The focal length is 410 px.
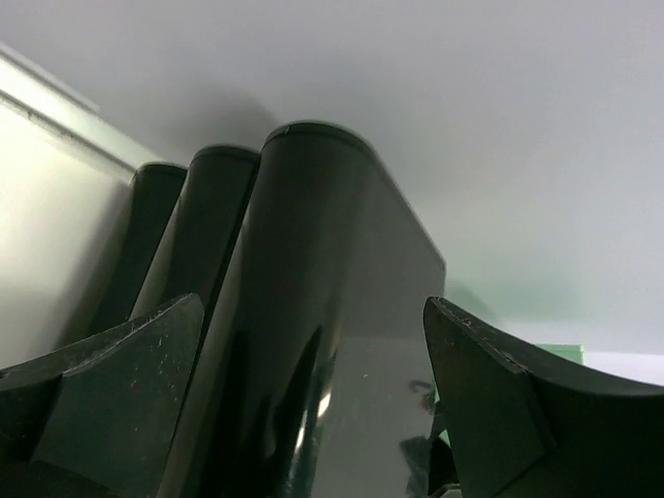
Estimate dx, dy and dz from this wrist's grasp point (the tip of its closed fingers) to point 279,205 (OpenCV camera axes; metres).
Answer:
(-0.016, -0.039, 0.028)

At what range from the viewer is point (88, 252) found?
0.26 m

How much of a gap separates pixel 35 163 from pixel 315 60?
17.7 cm

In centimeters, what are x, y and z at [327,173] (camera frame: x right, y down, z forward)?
(0.0, -3.7, 18.5)

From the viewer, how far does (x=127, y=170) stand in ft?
0.96

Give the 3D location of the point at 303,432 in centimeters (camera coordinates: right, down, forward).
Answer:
(-0.9, 6.5, 14.8)

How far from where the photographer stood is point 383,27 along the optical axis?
0.601 feet

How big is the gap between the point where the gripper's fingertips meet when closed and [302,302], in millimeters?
13

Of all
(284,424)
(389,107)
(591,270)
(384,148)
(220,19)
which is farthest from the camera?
(591,270)

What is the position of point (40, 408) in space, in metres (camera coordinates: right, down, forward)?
(-0.047, 0.025, 0.066)

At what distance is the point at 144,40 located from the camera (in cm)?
21.5

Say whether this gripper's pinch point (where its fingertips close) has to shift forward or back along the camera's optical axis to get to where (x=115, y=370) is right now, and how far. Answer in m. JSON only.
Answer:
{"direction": "back", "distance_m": 0.061}

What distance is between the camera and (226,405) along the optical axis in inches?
5.70

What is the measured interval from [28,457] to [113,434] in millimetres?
25

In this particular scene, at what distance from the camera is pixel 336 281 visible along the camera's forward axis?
6.79 inches

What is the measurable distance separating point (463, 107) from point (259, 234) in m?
0.14

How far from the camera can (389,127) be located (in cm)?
25.2

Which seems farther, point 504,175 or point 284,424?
point 504,175

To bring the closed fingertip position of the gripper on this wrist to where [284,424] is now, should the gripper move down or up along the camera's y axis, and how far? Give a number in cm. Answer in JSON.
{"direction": "down", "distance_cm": 4.4}

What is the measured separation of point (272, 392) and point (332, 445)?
1.51 inches

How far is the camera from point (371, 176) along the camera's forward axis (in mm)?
203

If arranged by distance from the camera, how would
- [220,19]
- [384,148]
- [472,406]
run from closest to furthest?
[472,406], [220,19], [384,148]

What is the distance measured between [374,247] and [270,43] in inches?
4.54

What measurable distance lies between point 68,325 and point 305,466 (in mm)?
187

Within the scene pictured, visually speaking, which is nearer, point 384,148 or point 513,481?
point 513,481

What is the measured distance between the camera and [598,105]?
20.5 centimetres

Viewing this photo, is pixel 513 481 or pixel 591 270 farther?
pixel 591 270
